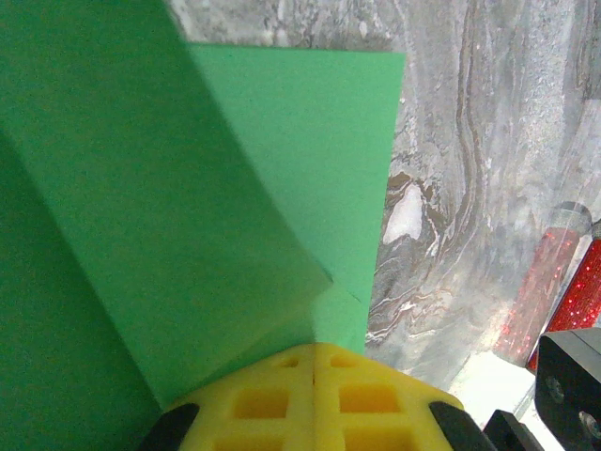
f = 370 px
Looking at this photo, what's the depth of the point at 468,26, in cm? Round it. 10 cm.
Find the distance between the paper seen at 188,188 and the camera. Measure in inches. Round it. 2 in.
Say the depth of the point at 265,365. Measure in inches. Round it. 3 in.
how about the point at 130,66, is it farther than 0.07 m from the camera No.
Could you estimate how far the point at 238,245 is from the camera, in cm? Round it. 7 cm.
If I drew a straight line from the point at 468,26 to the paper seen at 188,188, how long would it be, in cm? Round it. 9 cm.
